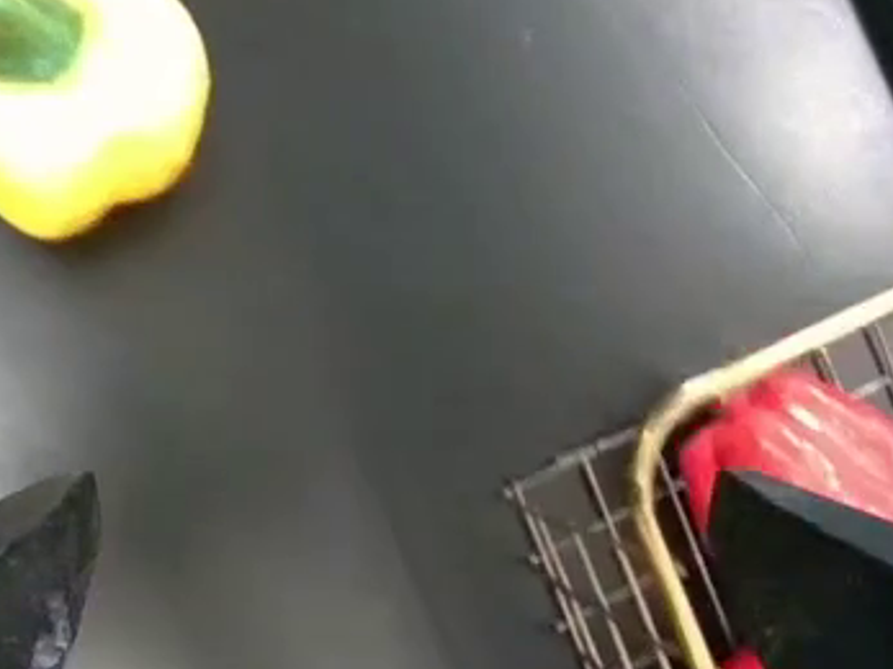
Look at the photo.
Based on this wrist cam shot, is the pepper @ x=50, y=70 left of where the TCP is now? Yes.
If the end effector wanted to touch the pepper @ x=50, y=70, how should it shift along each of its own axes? Left: 8.6 cm, then up: 5.4 cm, then forward: 12.5 cm.
